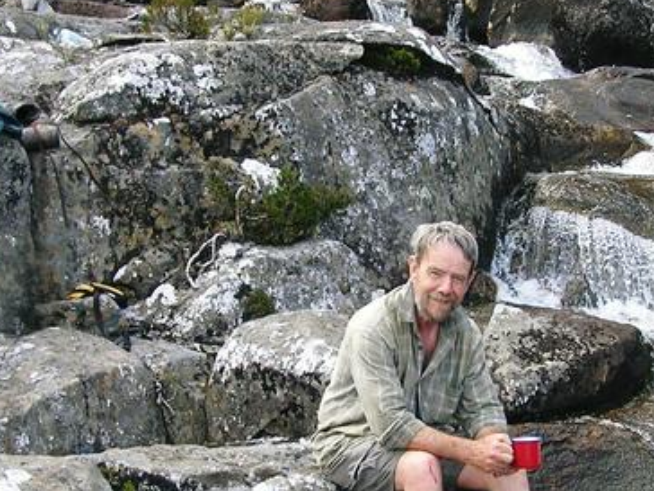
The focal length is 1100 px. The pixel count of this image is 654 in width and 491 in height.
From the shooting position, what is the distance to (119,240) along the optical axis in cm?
860

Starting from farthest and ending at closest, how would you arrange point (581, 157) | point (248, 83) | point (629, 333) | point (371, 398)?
point (581, 157) → point (248, 83) → point (629, 333) → point (371, 398)

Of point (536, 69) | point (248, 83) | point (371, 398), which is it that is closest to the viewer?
point (371, 398)

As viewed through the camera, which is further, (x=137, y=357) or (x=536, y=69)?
(x=536, y=69)

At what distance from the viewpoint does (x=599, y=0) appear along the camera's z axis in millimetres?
17830

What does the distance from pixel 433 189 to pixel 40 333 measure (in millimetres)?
3894

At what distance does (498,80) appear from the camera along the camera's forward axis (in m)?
15.5

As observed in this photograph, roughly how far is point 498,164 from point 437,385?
6.19 m

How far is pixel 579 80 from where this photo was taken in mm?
15671

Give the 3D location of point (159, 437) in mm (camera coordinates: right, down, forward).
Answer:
(-1067, 1227, 7092)

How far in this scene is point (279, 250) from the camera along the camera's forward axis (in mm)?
8769

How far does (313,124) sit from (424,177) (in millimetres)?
1181

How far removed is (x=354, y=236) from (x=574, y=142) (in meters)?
4.49

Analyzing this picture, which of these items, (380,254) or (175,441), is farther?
(380,254)

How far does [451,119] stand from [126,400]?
4618 millimetres

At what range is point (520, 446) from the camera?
4680 mm

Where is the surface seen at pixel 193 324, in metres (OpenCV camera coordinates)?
(-0.98, 0.58, 8.21)

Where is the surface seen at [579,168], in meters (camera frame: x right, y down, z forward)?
(2.93, -0.90, 12.60)

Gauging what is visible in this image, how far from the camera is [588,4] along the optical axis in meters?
17.8

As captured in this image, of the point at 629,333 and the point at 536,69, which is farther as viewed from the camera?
the point at 536,69

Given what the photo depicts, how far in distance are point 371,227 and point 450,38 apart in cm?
1100

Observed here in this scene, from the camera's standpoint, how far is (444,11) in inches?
810

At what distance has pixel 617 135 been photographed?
13.2 meters
